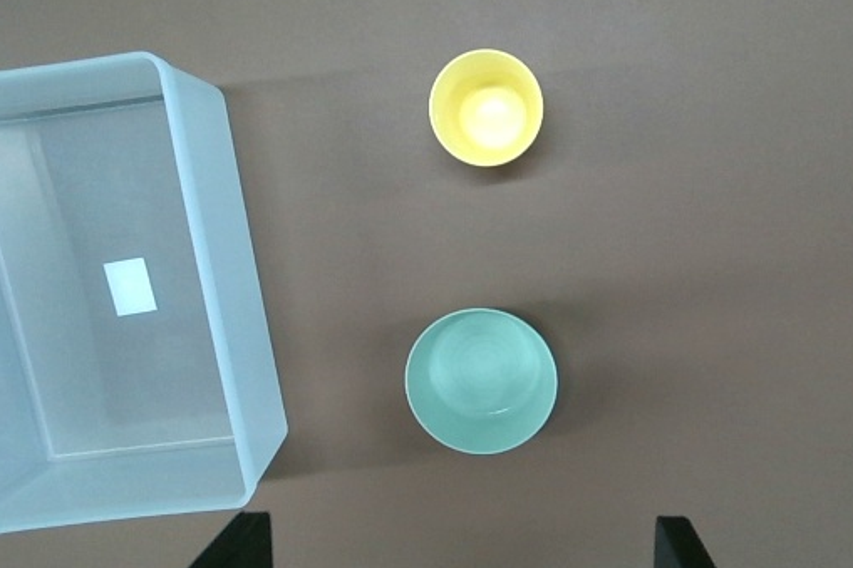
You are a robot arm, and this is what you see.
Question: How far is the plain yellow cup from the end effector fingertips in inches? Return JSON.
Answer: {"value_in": 15.7}

